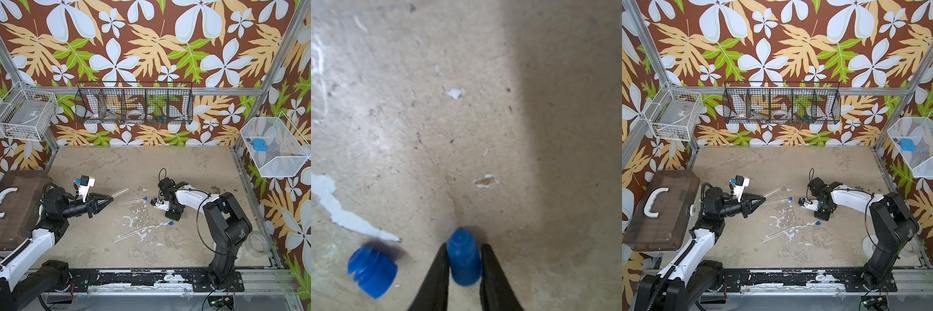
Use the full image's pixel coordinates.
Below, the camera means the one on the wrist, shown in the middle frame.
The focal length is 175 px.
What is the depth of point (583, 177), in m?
0.083
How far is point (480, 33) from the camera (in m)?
0.055
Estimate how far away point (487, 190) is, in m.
0.081
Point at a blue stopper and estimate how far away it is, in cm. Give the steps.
Position in the image: (463, 258)
Edge pixels: (449, 261), (479, 254)
Span in the image = sqrt((479 - 449)**2 + (261 - 254)**2) = 31 px
Real span ~ 1.5 cm
Distance from the camera = focal length * real span / span in the image = 175 * 1.5 / 31 = 8.5 cm
